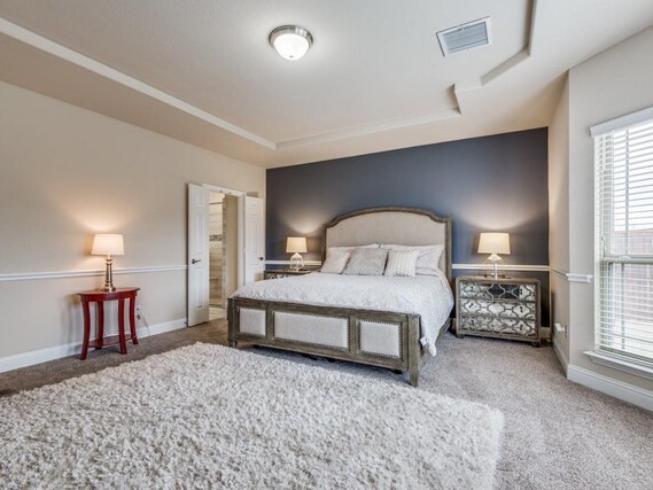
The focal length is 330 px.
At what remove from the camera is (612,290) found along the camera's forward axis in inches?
98.3

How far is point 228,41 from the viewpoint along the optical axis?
8.25 feet

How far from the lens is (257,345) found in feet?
11.9

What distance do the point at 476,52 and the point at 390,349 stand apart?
2.49m

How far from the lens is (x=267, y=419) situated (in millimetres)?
2017

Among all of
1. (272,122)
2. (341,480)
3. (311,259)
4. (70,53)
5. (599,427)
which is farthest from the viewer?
(311,259)

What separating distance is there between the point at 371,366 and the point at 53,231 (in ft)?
10.9

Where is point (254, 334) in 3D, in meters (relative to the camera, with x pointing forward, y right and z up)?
(3.35, -0.73, -0.90)

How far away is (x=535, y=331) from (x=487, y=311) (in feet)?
1.63

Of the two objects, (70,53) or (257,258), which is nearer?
(70,53)

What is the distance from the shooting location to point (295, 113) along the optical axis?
3.86 metres

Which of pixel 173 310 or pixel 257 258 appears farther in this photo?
pixel 257 258

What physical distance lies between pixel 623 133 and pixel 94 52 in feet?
13.1

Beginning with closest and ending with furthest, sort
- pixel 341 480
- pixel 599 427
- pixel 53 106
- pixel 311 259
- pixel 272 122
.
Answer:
pixel 341 480
pixel 599 427
pixel 53 106
pixel 272 122
pixel 311 259

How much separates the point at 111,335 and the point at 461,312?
13.3ft

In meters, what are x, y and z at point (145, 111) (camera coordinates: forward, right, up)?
(3.51, -1.93, 1.42)

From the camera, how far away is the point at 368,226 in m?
5.03

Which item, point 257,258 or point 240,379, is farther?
point 257,258

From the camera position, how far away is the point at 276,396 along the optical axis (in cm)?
233

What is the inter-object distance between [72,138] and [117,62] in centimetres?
113

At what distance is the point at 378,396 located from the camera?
7.71 feet

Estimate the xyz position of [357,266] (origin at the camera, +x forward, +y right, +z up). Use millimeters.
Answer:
(4325, 398, -283)

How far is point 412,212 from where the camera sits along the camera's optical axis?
4.76m
